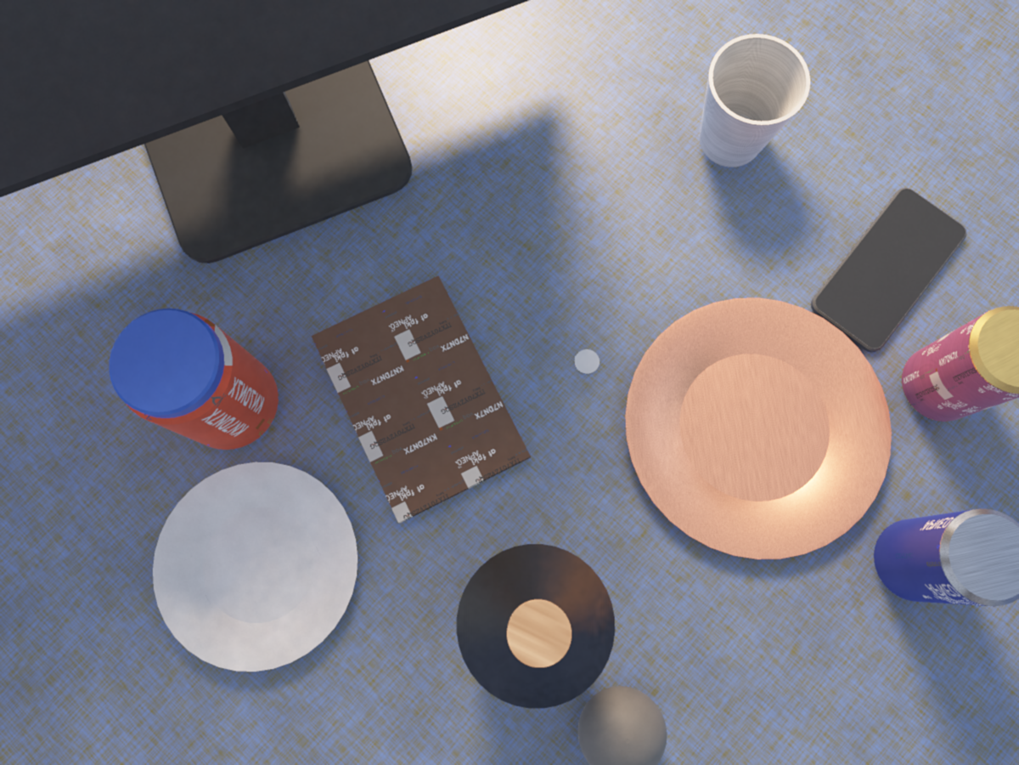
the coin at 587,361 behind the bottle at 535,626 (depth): 346 mm.
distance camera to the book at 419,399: 733 mm.
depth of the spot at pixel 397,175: 779 mm.
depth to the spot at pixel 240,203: 774 mm.
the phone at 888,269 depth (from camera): 757 mm.
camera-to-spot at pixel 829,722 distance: 683 mm.
